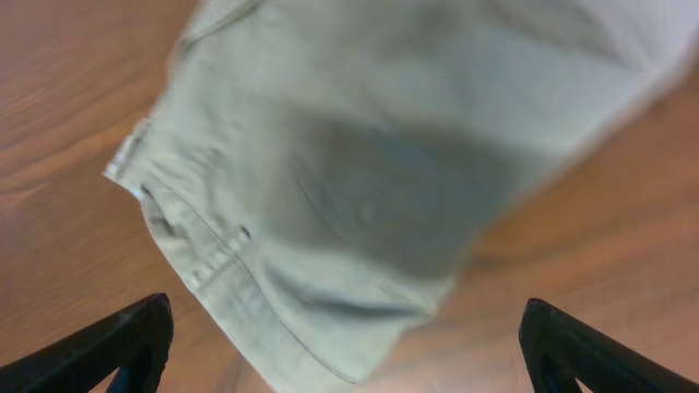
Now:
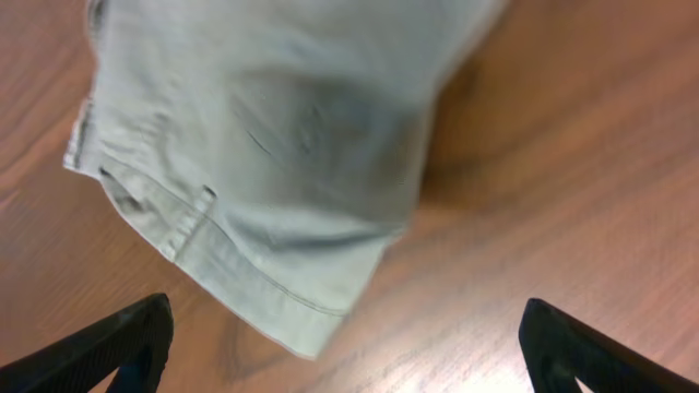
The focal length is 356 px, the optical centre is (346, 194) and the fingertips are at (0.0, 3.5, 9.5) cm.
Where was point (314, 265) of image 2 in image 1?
[339, 329]
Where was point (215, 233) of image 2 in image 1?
[242, 274]
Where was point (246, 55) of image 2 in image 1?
[316, 119]
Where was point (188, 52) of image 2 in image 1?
[259, 102]
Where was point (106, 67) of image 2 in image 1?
[177, 95]
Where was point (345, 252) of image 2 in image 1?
[373, 323]
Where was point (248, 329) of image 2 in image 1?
[252, 374]
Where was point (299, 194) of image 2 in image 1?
[342, 260]
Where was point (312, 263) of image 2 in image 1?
[338, 327]
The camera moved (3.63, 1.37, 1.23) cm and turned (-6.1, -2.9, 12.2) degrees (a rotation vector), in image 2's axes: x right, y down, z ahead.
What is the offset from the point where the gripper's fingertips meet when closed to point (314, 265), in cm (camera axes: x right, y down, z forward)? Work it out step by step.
Same point in image 1: (339, 329)
Lens distortion: small
Without the rotation = (339, 329) rotated by (6.1, 2.9, -12.2) degrees = (381, 284)
Parallax in x = 381 - 314 = 67 px
Pixels from centre = 381 - 346 = 35 px
Depth = (focal length × move right - pixels from centre × move ahead) / parallax = (356 × 3.63 - 35 × 1.23) / 67 = (1292.28 - 43.05) / 67 = 1249.23 / 67 = 18.6 cm
Right of the camera = (x - centre x) × depth / focal length = (314 - 346) × 18.6 / 356 = -1.7 cm
Down from the camera = (y - centre y) × depth / focal length = (265 - 194) × 18.6 / 356 = 3.7 cm
From the fingertips = (right, down, depth) - fingertips = (-1.7, 3.7, 18.6) - (0.0, 3.5, 9.5) = (-1.7, 0.2, 9.1) cm
Would closing now pinch that exact spot? no
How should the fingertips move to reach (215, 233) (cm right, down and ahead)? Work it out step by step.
Same point in image 1: (242, 274)
Lens distortion: small
Without the rotation = (242, 274) rotated by (6.1, 2.9, -12.2) degrees = (278, 252)
Parallax in x = 278 - 215 = 63 px
Pixels from centre = 278 - 346 = -68 px
Depth = (focal length × move right - pixels from centre × move ahead) / parallax = (356 × 3.63 - (-68) × 1.23) / 63 = (1292.28 - (-83.64)) / 63 = 1375.92 / 63 = 21.8 cm
Right of the camera = (x - centre x) × depth / focal length = (215 - 346) × 21.8 / 356 = -8.0 cm
Down from the camera = (y - centre y) × depth / focal length = (233 - 194) × 21.8 / 356 = 2.4 cm
From the fingertips = (right, down, depth) - fingertips = (-8.0, 2.4, 21.8) - (0.0, 3.5, 9.5) = (-8.0, -1.1, 12.3) cm
Would closing now pinch that exact spot? no
